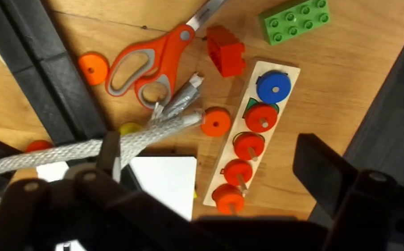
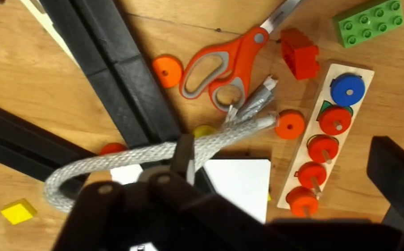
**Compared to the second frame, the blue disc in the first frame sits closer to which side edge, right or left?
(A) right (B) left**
(B) left

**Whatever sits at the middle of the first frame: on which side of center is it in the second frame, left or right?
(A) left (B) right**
(B) right

